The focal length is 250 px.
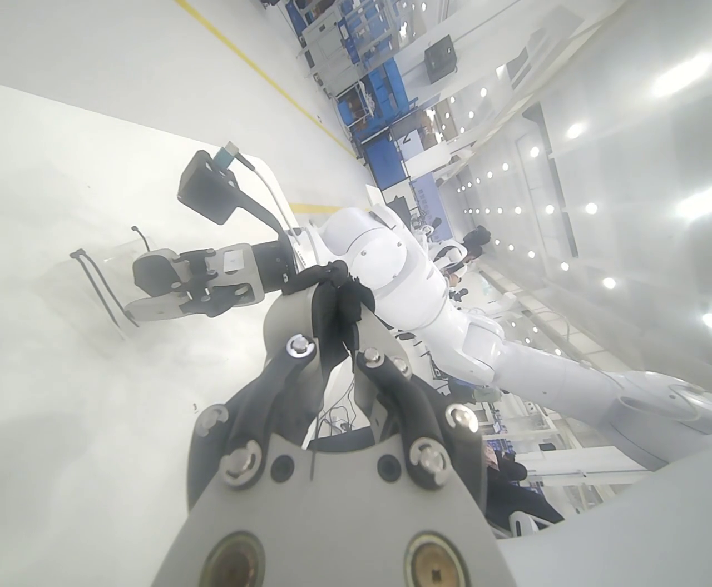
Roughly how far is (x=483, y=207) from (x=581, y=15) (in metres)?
3.638

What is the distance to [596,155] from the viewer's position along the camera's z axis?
389.5 centimetres

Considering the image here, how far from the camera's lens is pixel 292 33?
4.221 metres

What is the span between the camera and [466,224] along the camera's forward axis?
655.5 cm

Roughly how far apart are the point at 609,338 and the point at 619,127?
347.0cm

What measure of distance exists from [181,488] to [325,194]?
11.108ft

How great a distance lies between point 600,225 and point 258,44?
18.730 ft

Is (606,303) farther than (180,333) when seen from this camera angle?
Yes

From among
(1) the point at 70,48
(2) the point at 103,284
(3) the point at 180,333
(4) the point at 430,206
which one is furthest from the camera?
(4) the point at 430,206

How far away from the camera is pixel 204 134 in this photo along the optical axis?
156.2 cm

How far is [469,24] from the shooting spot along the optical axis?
4214 millimetres

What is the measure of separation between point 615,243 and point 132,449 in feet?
19.771

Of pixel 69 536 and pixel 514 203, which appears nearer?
pixel 69 536

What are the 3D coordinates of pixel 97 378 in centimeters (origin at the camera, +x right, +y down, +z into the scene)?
(-23.7, 8.4, 24.0)

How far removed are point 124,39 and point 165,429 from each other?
1968 millimetres

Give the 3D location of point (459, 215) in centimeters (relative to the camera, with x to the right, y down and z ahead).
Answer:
(311.8, -202.3, 661.1)

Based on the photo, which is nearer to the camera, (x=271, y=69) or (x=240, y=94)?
(x=240, y=94)

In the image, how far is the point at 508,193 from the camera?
601.4 cm

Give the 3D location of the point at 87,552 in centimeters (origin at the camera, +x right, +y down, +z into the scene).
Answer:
(-20.5, 21.0, 19.9)

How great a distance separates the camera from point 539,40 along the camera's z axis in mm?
3948

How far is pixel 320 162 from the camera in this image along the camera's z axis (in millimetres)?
3485

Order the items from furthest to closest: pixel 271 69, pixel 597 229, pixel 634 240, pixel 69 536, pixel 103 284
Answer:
pixel 597 229 > pixel 634 240 > pixel 271 69 > pixel 103 284 > pixel 69 536

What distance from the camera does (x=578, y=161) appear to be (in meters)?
4.223
